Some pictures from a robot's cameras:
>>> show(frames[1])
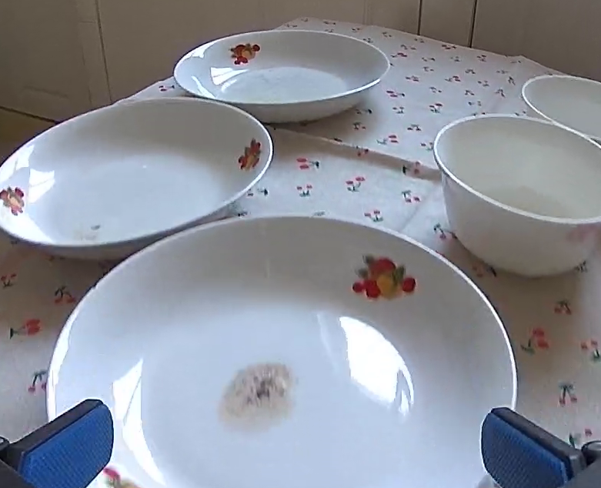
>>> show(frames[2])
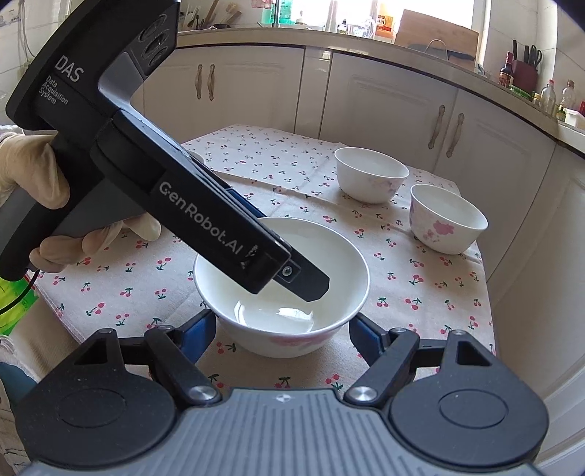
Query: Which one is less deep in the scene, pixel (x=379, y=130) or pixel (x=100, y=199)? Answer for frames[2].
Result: Pixel (x=100, y=199).
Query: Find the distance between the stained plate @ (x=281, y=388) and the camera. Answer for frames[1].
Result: Roughly 0.235 metres.
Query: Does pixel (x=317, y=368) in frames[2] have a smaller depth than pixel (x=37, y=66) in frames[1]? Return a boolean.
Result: True
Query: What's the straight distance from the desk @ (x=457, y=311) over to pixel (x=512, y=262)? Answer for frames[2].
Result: Roughly 0.740 metres.
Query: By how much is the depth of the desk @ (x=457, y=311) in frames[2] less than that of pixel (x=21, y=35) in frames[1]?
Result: 1.165 metres.
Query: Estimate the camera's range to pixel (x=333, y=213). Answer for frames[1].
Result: Roughly 0.344 metres.
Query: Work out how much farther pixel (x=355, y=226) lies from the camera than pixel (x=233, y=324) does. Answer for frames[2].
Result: Roughly 0.202 metres.
